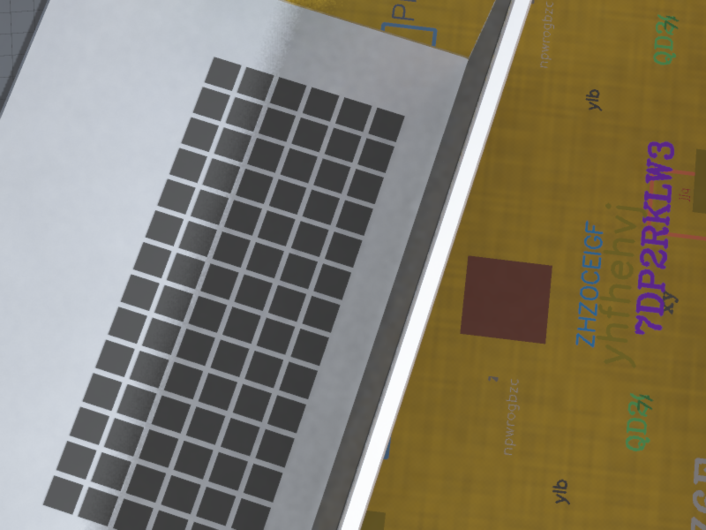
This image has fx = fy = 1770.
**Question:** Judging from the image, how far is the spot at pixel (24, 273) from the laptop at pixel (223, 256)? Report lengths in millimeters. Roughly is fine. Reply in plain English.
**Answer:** Best guess: 106 mm.

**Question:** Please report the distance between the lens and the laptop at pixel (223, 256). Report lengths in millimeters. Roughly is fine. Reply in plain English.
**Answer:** Maybe 945 mm.

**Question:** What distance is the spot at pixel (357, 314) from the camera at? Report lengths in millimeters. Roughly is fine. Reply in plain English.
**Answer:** Around 938 mm.

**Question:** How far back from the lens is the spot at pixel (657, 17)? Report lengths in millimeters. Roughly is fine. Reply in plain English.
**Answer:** 1008 mm from the camera.

